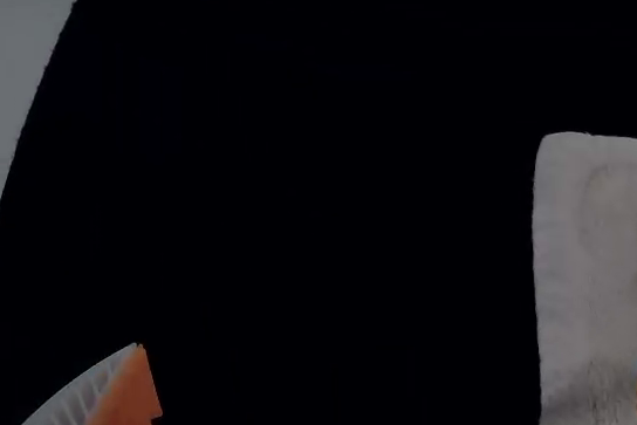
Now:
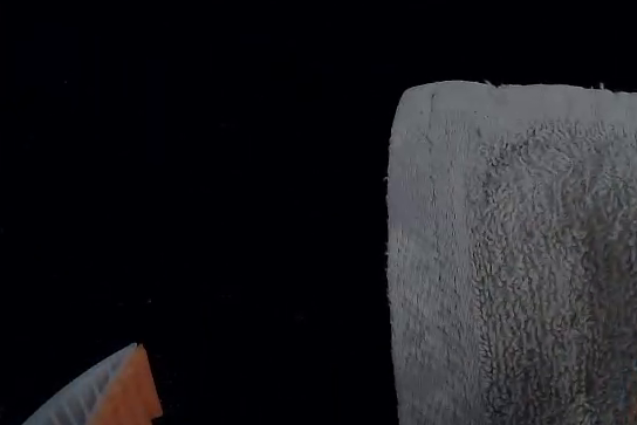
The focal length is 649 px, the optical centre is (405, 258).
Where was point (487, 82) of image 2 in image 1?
[587, 133]
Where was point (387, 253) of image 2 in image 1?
[532, 216]
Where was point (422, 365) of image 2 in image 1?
[549, 272]
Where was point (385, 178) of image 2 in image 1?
[532, 179]
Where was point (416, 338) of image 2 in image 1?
[546, 258]
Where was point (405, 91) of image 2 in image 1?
[543, 135]
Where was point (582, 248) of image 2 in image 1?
[635, 221]
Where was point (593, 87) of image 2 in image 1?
out of view
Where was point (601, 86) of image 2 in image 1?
out of view
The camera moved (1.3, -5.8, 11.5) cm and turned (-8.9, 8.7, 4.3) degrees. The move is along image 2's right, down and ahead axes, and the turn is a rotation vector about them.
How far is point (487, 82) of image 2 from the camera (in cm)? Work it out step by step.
In image 1: (587, 133)
Lens distortion: too large to triangulate
Depth ~ 14.9 cm
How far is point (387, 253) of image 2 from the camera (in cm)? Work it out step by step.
In image 1: (532, 216)
Lens distortion: small
Without the rotation = (532, 216) rotated by (8.9, -8.7, -4.3) degrees = (426, 109)
Disparity in y = 109 - 253 = -144 px
Pixels from centre = 109 - 258 = -149 px
Depth = (focal length * move down - pixels from centre * move ahead) / disparity = (649 * (-5.8) - (-149) * 11.5) / (-144) = (-3764.2 - (-1713.5)) / (-144) = -2050.7 / (-144) = 14.2 cm
